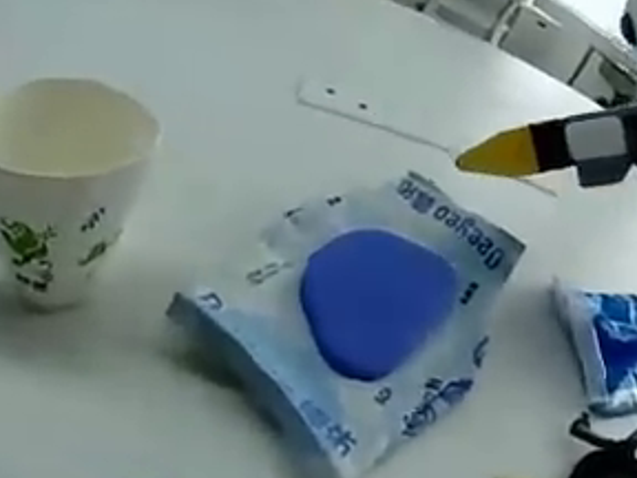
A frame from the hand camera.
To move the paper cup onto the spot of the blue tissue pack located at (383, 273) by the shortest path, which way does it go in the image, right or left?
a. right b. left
a. right
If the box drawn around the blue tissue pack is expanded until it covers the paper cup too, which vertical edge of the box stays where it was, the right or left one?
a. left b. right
b. right
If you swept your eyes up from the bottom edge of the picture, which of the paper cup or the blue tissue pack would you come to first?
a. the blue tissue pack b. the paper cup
a. the blue tissue pack
